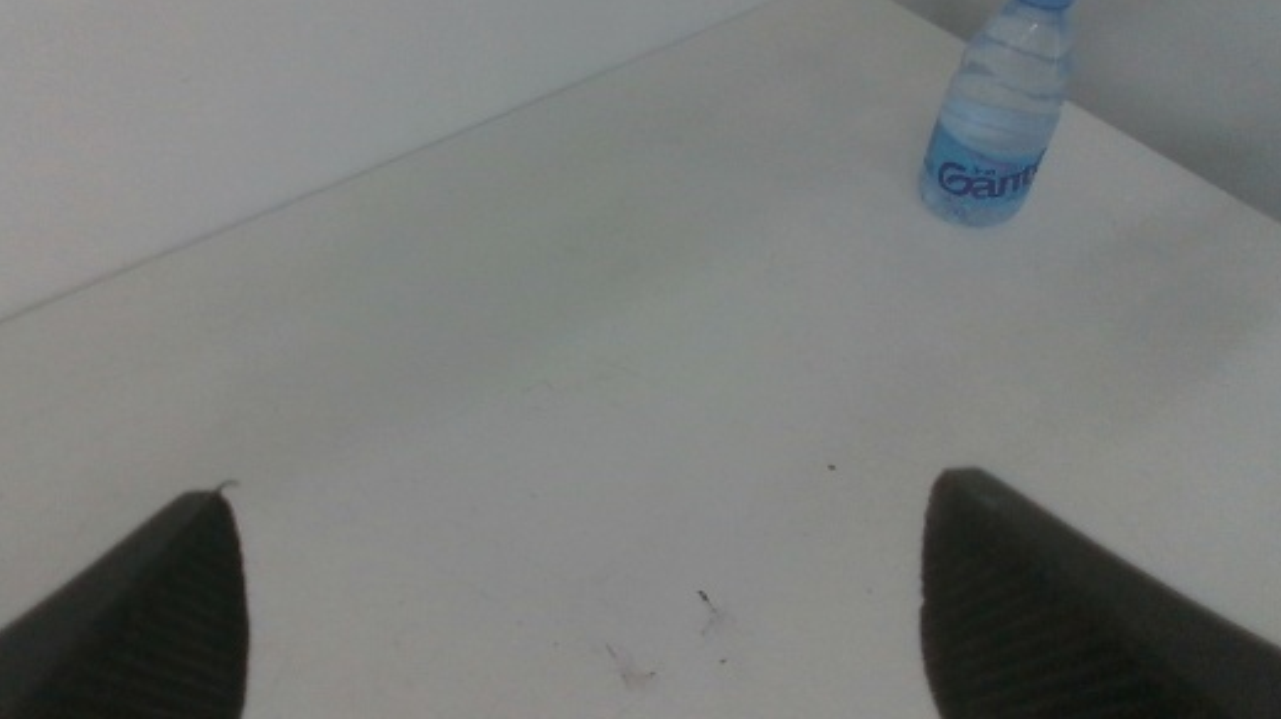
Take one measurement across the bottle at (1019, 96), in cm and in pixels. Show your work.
Actual span ≈ 5.9 cm
Endpoints: (957, 72), (1058, 111)
Apparent span = √((1058 - 957)² + (111 - 72)²) = 108 px
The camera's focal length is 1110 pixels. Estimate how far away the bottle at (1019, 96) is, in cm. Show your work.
Distance from the camera = focal length · actual span / apparent span = 1110 · 5.9 / 108 = 60.6 cm
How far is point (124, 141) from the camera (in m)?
0.619
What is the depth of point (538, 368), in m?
0.621
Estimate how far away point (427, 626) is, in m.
0.505
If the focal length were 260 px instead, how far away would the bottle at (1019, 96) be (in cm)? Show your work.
Distance from the camera = focal length · actual span / apparent span = 260 · 5.9 / 108 = 14.2 cm
